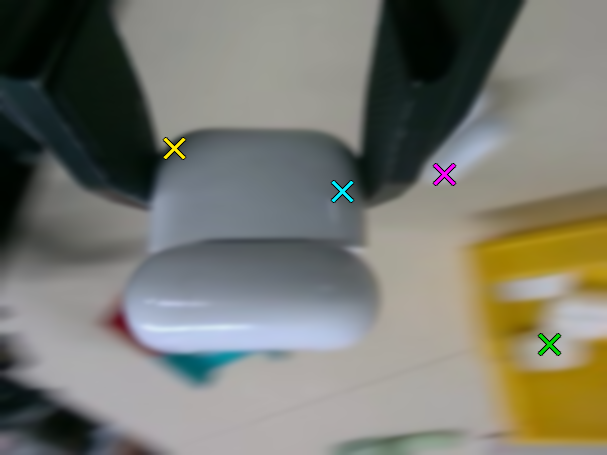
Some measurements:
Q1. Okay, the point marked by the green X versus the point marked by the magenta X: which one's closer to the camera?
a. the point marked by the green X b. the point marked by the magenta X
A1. b.

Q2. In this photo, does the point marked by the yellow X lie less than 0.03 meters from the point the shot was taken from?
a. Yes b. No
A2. b.

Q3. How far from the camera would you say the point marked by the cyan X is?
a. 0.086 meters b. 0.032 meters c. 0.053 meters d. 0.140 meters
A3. a.

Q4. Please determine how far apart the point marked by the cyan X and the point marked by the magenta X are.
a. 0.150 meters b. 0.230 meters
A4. a.

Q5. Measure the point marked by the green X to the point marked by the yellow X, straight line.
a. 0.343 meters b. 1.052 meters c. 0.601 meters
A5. a.

